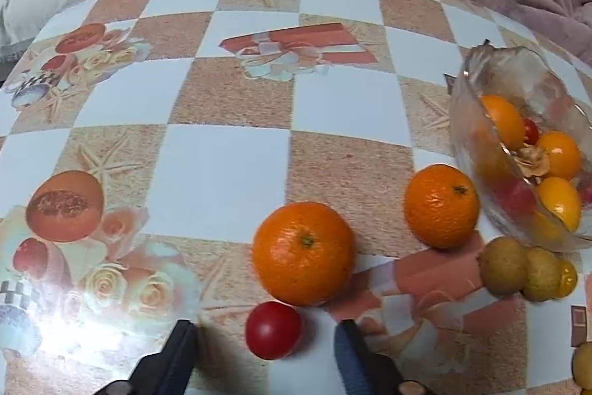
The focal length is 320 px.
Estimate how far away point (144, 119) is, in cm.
16.5
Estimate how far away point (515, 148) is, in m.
0.134
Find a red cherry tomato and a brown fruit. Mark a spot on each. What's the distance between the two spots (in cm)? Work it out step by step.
Red cherry tomato: pixel (275, 326), depth: about 10.9 cm
Brown fruit: pixel (503, 262), depth: about 11.3 cm
Difference across the image: about 10.4 cm
Depth difference = 11.3 - 10.9 = 0.4 cm
Distance = sqrt(difference across the image^2 + depth difference^2) = sqrt(10.4^2 + 0.4^2) = 10.4 cm
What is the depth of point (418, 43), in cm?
19.1
